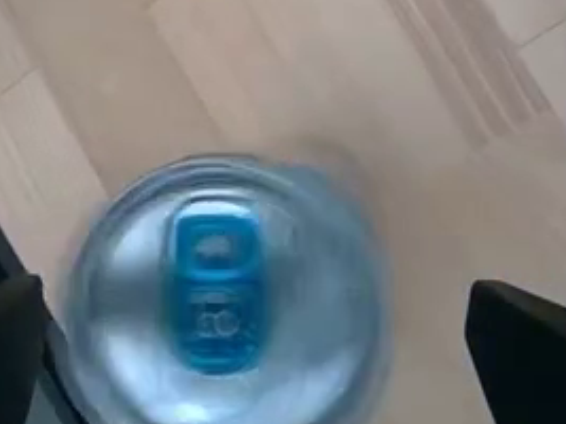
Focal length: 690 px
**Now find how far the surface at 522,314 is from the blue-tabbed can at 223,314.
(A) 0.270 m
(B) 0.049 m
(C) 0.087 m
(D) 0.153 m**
B

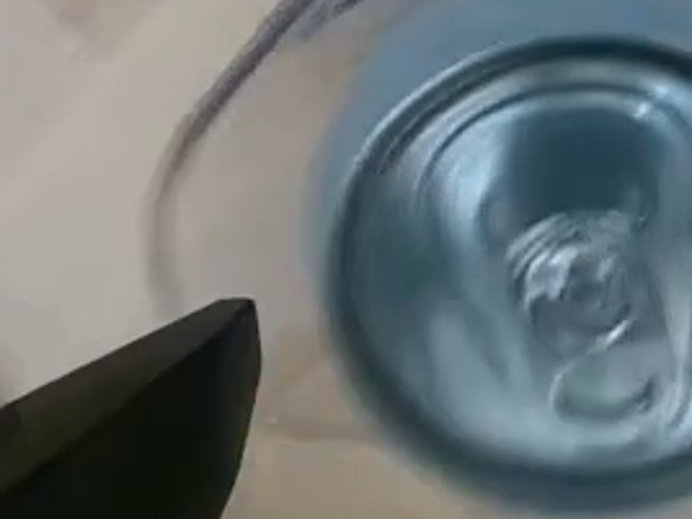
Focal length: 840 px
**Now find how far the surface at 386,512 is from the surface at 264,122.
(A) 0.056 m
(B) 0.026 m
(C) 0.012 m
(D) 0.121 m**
D

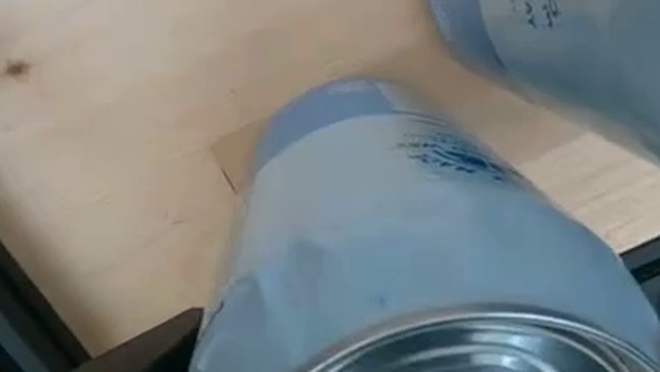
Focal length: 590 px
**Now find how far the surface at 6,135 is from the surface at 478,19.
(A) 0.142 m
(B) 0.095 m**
A

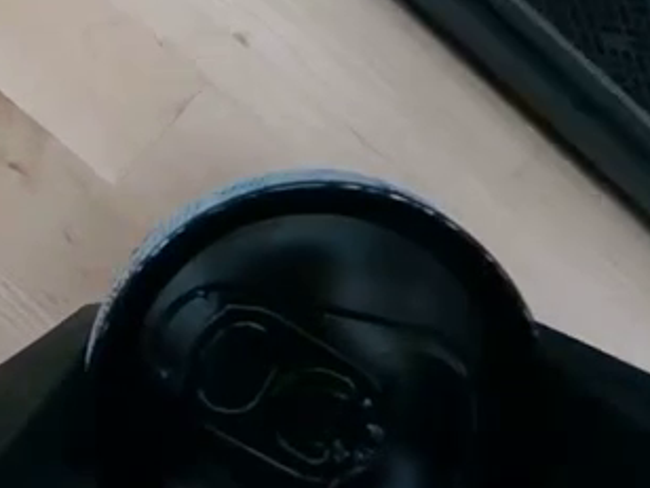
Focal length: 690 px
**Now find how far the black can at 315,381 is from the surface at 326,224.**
0.019 m

